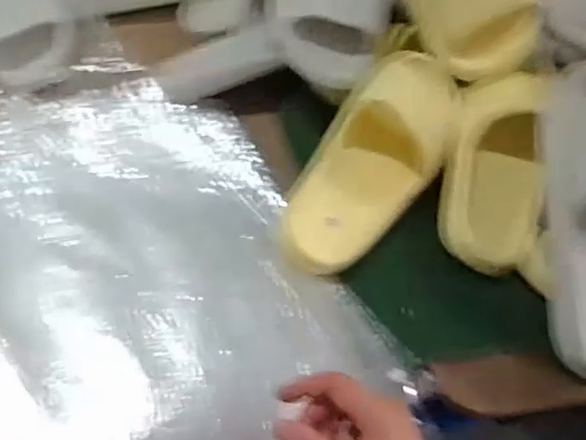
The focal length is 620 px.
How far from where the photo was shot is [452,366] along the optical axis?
21.53 inches

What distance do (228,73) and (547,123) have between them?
0.316 metres

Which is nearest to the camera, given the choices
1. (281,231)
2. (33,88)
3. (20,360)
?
(20,360)

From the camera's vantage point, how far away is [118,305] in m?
0.530

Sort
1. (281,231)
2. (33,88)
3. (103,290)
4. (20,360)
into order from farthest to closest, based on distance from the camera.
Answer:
(33,88) → (281,231) → (103,290) → (20,360)

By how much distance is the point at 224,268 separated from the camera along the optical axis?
1.874 feet

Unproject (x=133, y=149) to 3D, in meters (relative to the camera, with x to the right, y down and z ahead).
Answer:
(-0.167, -0.072, 0.638)

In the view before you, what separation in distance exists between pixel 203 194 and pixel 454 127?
257 mm

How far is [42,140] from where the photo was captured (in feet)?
2.061

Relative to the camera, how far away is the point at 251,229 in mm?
600

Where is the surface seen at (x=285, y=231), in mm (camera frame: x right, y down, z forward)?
(-10, 14, 603)

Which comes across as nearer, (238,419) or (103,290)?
(238,419)

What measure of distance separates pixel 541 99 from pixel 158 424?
0.466 m

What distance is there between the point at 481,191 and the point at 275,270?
20.5cm

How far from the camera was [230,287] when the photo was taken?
0.560 metres

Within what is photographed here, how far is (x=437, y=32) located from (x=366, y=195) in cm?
20.8

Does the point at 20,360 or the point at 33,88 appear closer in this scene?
the point at 20,360

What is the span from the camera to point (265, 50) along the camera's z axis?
26.76 inches

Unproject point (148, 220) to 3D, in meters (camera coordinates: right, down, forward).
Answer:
(-0.142, 0.002, 0.590)

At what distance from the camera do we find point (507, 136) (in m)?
0.631

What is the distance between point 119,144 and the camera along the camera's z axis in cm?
64.0

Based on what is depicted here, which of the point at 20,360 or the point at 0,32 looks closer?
the point at 20,360

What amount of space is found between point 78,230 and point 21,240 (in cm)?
5.4
